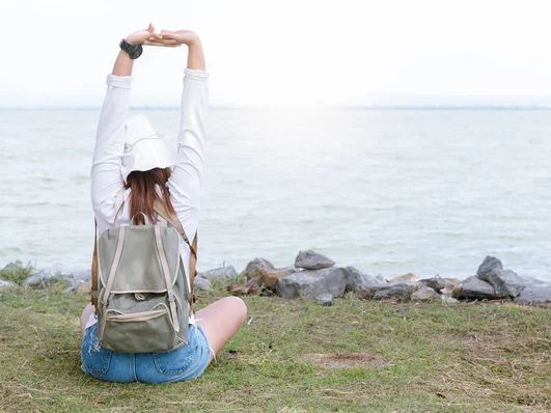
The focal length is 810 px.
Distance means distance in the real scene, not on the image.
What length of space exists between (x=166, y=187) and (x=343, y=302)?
266cm

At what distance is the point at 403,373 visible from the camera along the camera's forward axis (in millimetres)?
4240

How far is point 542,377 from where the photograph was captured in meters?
4.28

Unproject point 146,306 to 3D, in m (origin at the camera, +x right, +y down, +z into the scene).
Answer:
(-0.56, 0.44, 3.51)

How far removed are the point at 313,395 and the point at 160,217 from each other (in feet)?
3.66

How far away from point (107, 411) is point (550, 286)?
166 inches

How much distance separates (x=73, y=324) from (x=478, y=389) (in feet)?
9.01

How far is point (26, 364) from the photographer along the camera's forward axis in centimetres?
436

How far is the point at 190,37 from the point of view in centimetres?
374

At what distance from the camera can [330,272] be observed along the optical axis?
21.3ft

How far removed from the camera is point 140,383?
3.91 meters

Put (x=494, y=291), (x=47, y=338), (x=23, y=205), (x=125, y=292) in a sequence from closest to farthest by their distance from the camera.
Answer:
(x=125, y=292) → (x=47, y=338) → (x=494, y=291) → (x=23, y=205)

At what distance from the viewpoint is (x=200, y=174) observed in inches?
149

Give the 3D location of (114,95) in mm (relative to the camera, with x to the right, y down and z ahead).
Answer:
(-720, -494, 3608)

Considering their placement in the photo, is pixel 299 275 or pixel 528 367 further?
pixel 299 275

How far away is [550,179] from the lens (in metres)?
22.8

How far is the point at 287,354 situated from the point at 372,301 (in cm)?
166

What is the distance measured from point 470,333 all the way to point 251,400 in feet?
6.40

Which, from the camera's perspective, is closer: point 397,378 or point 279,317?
point 397,378

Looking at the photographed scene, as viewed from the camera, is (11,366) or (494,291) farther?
(494,291)

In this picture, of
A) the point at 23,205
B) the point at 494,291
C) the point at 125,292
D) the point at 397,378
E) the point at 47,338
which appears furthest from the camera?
the point at 23,205

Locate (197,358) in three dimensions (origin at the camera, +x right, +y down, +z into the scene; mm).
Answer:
(-380, 742, 3937)

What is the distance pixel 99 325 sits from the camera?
11.7 feet
